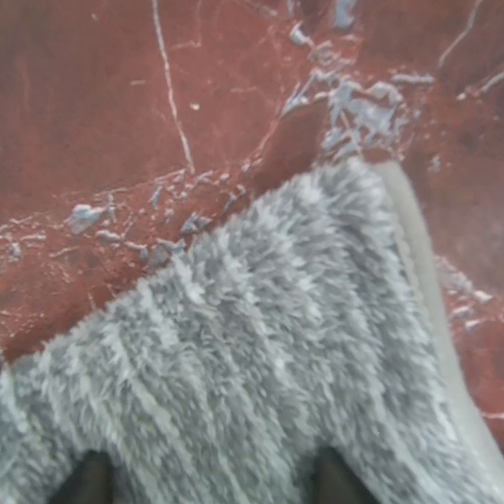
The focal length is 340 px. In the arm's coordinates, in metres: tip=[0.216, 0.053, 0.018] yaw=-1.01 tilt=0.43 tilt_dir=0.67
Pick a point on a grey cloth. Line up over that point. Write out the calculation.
Grey cloth: pixel (279, 347)
Going straight down, the gripper lands at: (212, 463)
Error right in the picture ≈ 0.020 m
Error up in the picture ≈ 0.031 m
Picture right, in the arm's axes = (cos(yaw), sin(yaw)) = (cos(-1.01), sin(-1.01)) = (0.532, -0.847)
Picture up, in the arm's axes = (-sin(yaw), cos(yaw)) = (0.847, 0.532)
Move = error right × picture right + error up × picture up = 0.020 × (0.532, -0.847) + 0.031 × (0.847, 0.532) = (0.037, 0.000) m
New position = tip + move = (0.216, 0.053) + (0.037, 0.000) = (0.253, 0.053) m
Distance to move = √(0.037² + 0.000²) = 0.037 m
Lined up to begin with (within 0.02 m)? 0.037 ≥ 0.02, so no
